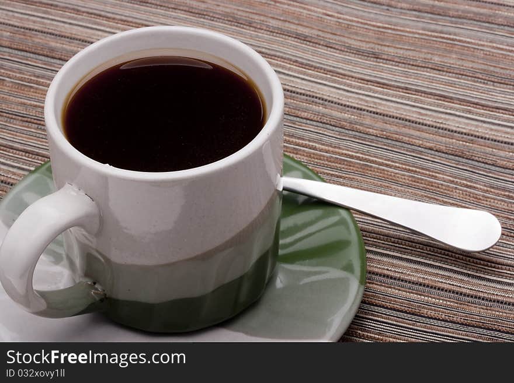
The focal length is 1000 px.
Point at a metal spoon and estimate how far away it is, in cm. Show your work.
Position in the image: (410, 213)
Opposite edges: (282, 180), (499, 236)
Apparent span = √((499 - 282)² + (236 - 180)²) = 224 px
Real span ≈ 8.2 cm
Distance from the camera = focal length × real span / apparent span = 1000 × 8.2 / 224 = 36.6 cm
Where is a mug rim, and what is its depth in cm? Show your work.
Position in the image: (174, 174)
Opposite edges: (46, 123), (282, 101)
Apparent span = √((282 - 46)² + (123 - 101)²) = 237 px
Real span ≈ 6.9 cm
Distance from the camera = focal length × real span / apparent span = 1000 × 6.9 / 237 = 29.1 cm
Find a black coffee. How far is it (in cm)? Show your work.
Position in the image: (163, 113)
Opposite edges: (63, 120), (264, 106)
Apparent span = √((264 - 63)² + (120 - 106)²) = 201 px
Real span ≈ 6.3 cm
Distance from the camera = focal length × real span / apparent span = 1000 × 6.3 / 201 = 31.3 cm
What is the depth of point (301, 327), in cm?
32.3
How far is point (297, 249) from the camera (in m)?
0.352
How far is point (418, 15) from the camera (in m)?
0.479
